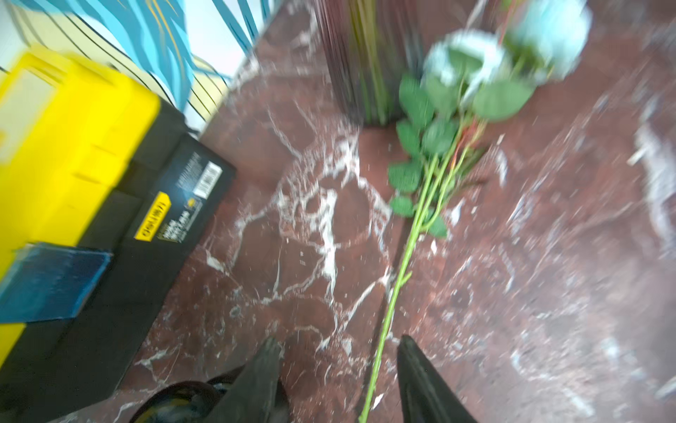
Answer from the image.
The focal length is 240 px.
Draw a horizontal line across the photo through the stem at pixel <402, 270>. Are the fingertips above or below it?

below

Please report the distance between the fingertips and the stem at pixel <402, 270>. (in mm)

145

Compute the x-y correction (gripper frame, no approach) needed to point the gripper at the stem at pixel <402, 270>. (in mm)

right: 62; down: 62

